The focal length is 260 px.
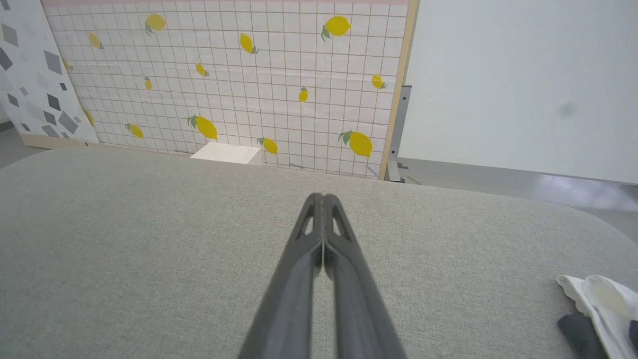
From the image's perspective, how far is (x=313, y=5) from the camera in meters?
0.723

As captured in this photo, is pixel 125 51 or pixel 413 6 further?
pixel 125 51

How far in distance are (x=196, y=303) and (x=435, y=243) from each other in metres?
0.255

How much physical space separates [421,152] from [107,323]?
1.074 m

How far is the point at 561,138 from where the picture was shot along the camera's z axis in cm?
94.0

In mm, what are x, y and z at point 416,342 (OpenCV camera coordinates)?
(76, 128, 204)

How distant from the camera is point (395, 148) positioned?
3.475 ft

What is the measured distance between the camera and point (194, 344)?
19.8 cm

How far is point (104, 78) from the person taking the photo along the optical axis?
0.971m

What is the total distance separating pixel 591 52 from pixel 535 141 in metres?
0.318

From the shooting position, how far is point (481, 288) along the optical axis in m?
0.249

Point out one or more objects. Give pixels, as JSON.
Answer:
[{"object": "garment", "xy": [609, 315]}]

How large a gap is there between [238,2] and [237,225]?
2.437ft

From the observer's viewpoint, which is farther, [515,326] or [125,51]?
[125,51]

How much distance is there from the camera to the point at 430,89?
3.071 feet

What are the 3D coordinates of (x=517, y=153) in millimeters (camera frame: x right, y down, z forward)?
(765, -100, 999)

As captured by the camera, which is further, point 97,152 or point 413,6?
point 413,6

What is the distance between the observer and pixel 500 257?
286 millimetres
